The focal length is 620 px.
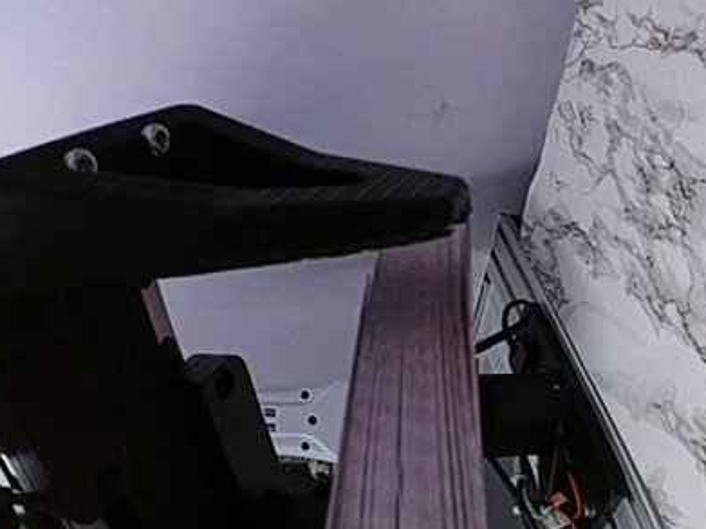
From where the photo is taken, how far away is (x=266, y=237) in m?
0.09

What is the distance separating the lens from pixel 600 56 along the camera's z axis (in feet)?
1.32

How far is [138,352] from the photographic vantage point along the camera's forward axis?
0.14m

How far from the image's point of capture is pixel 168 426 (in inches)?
5.57

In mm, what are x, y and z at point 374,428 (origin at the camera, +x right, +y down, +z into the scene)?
(3, 22, 81)

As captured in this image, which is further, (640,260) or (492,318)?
(492,318)

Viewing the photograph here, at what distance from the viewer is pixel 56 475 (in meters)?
0.10

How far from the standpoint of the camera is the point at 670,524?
0.29 m

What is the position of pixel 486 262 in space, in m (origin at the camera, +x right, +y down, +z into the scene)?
(0.138, -0.002, 0.633)

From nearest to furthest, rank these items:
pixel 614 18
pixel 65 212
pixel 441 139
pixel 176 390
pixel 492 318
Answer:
pixel 65 212 < pixel 176 390 < pixel 614 18 < pixel 441 139 < pixel 492 318

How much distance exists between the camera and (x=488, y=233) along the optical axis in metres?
0.61

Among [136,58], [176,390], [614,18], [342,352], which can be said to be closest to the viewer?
[176,390]

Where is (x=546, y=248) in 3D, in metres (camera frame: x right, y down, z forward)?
(0.157, -0.013, 0.491)

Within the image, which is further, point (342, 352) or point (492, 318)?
point (342, 352)

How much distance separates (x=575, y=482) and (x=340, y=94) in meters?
0.36

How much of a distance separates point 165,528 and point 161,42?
17.62 inches

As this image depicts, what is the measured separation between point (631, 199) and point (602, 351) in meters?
0.10

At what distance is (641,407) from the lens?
1.105ft

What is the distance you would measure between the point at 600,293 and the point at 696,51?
0.17 meters

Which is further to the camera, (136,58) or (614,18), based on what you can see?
(136,58)

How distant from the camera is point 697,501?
272 millimetres

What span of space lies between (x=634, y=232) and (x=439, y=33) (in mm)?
243

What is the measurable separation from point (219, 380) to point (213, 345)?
54.7cm
